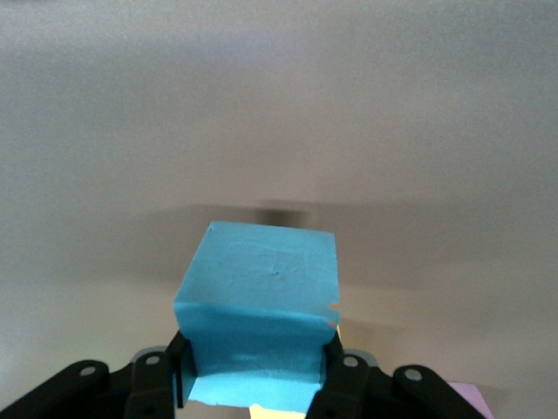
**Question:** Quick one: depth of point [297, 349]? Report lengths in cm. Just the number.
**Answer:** 12.7

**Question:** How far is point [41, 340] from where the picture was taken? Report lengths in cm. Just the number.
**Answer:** 27.7

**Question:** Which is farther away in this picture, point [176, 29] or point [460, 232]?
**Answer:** point [460, 232]

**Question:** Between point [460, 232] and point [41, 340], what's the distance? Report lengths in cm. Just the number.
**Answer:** 32.9

